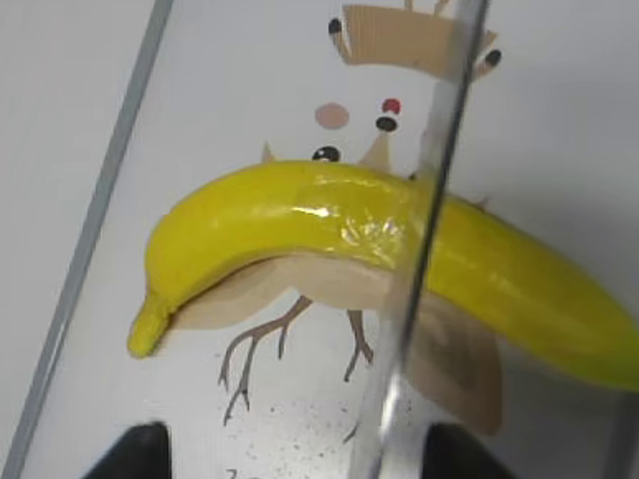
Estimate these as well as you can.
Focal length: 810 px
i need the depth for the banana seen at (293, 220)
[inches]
10.8
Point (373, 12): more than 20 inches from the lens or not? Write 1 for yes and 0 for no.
0
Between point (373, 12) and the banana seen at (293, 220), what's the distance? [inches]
3.7
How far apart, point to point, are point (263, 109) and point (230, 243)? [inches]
2.5
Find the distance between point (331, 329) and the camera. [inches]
11.9
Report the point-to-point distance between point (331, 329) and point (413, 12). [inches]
4.8
